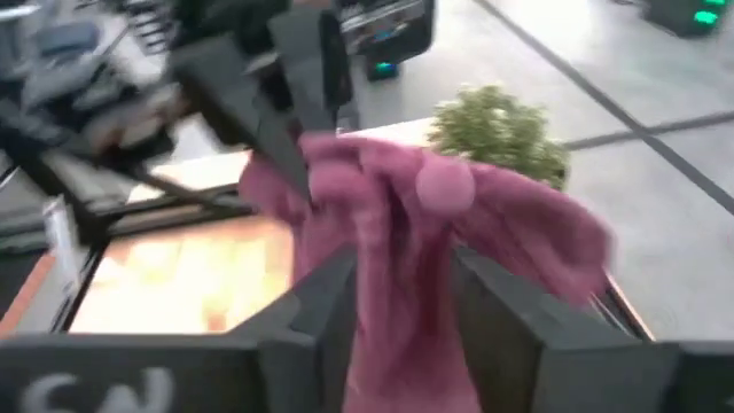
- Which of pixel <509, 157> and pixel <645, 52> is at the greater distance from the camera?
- pixel <645, 52>
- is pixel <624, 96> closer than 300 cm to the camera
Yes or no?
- yes
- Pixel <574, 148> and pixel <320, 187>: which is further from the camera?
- pixel <574, 148>
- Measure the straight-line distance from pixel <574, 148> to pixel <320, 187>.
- roughly 206.9 cm
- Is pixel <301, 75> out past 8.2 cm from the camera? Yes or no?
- yes
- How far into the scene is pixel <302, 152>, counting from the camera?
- roughly 15.5 cm
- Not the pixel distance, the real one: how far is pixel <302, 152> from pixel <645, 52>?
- roughly 311.4 cm
